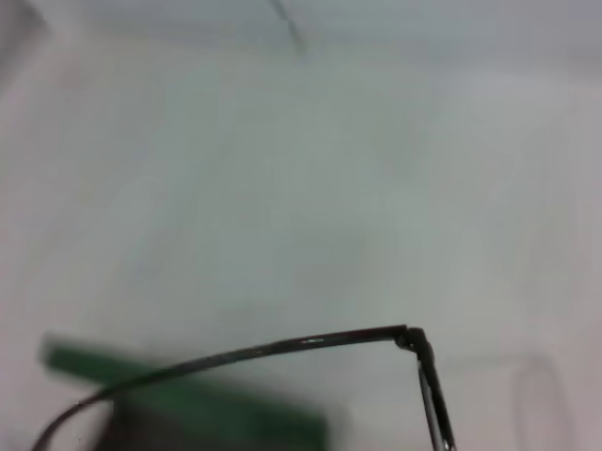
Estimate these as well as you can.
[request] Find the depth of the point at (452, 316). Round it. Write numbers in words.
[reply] fifteen inches
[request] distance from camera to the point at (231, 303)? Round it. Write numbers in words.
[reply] eighteen inches
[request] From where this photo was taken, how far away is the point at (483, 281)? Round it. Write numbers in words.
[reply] fifteen inches
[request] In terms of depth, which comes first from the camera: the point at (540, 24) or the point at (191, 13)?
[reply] the point at (540, 24)
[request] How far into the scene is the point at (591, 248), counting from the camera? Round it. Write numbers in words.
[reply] fourteen inches
